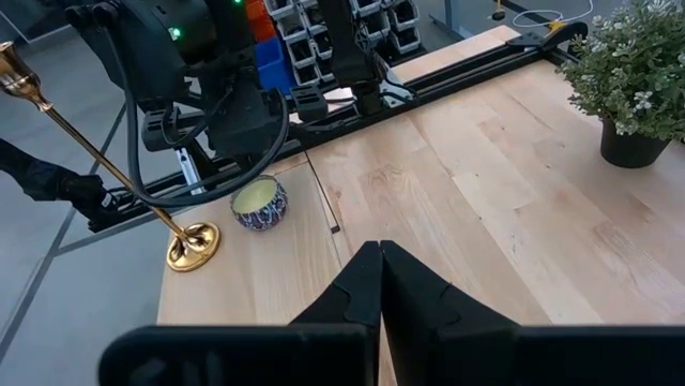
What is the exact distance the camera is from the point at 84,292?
1.776 metres

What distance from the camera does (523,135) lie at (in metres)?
0.575

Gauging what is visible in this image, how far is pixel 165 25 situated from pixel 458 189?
44.2 cm

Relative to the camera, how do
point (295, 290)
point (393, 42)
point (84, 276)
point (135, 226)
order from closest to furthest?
1. point (295, 290)
2. point (84, 276)
3. point (135, 226)
4. point (393, 42)

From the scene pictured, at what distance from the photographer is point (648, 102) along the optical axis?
14.11 inches

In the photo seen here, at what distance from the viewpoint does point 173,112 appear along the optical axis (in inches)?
13.02

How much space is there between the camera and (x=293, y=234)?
375 mm

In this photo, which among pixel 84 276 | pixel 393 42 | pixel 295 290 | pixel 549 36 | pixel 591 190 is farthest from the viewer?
pixel 393 42

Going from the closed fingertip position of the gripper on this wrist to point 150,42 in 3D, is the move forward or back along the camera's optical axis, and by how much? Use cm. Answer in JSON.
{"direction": "forward", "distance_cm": 12.1}

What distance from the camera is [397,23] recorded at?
2.135 metres

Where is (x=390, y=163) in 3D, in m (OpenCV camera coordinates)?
(0.083, -0.056, 0.621)

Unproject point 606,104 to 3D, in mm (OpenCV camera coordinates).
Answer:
(295, -101, 385)

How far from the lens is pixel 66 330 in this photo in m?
1.625

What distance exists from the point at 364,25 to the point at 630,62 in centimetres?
196.3

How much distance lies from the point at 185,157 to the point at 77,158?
289.6 centimetres

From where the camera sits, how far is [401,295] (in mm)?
75

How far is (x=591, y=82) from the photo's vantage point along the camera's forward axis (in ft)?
1.346

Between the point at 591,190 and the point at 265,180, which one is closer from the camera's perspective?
the point at 265,180

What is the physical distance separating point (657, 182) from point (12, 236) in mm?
3249

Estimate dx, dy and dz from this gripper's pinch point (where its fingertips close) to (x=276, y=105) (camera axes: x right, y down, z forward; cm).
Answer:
(-7.3, -10.1, 21.2)

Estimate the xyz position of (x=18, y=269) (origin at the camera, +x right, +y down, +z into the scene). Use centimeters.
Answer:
(-194.1, 44.7, 204.9)

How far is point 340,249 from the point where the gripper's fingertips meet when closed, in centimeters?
42.1

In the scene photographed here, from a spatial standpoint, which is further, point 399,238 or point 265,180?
point 399,238

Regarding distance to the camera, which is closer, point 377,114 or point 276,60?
point 377,114

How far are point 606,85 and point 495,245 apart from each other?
22.7 cm

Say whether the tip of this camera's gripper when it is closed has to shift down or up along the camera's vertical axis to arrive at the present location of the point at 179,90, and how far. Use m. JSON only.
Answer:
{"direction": "up", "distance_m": 0.098}

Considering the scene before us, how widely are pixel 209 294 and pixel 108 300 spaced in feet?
5.679
